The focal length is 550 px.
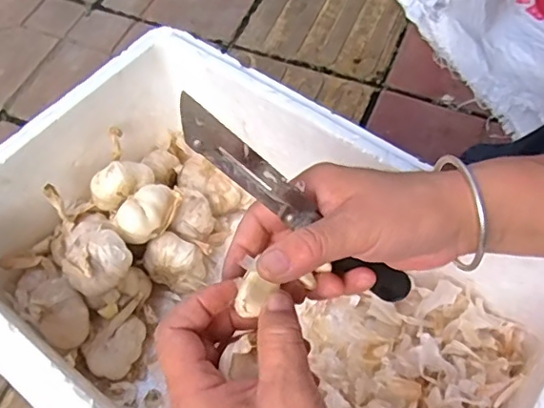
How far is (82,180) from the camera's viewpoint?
51.1 centimetres

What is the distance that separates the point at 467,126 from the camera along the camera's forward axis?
0.948m

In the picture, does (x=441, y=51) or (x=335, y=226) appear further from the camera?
(x=441, y=51)

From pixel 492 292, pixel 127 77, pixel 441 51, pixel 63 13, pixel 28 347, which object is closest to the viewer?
pixel 28 347

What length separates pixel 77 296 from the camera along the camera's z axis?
455 mm

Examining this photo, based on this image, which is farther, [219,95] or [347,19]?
[347,19]

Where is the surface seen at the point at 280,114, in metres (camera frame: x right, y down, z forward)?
(0.007, -0.073, 0.452)

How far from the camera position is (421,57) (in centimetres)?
104.6

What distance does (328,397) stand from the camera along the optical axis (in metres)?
0.424

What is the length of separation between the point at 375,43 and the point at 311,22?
0.464ft

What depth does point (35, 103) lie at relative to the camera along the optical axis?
1019 millimetres

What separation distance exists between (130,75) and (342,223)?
29.6cm

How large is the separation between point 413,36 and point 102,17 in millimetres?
621

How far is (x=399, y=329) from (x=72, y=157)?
32.1 centimetres

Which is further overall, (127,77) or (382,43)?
(382,43)

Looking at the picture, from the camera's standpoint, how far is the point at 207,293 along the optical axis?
0.913 ft

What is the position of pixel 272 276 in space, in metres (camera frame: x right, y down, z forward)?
(0.001, 0.035, 0.265)

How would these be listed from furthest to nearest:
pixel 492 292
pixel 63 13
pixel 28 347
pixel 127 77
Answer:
1. pixel 63 13
2. pixel 127 77
3. pixel 492 292
4. pixel 28 347

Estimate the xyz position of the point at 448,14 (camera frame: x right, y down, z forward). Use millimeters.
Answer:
(324, -348, 1008)

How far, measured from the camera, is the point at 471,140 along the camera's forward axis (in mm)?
936

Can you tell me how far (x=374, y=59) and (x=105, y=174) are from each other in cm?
68.9

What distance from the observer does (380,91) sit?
3.271 ft

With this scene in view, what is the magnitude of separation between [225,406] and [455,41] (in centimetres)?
93.5
